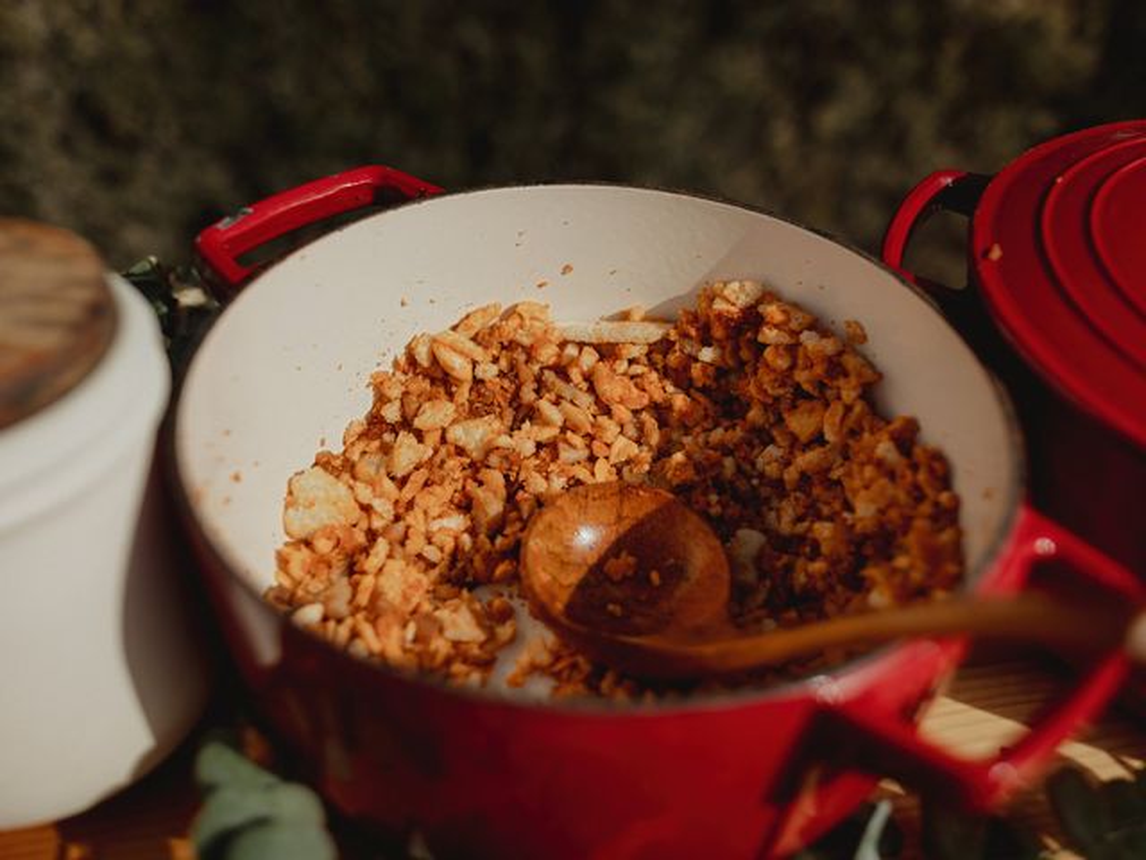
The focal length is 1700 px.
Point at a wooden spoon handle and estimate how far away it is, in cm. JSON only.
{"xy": [901, 624], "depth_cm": 44.5}
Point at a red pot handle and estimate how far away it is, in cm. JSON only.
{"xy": [1046, 724], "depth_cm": 44.3}
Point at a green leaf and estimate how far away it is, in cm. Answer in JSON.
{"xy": [253, 810], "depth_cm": 48.3}
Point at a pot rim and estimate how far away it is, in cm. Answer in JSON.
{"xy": [629, 705], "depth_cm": 42.7}
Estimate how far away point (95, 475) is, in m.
0.454
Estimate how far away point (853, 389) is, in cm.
58.3
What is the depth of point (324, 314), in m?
0.594
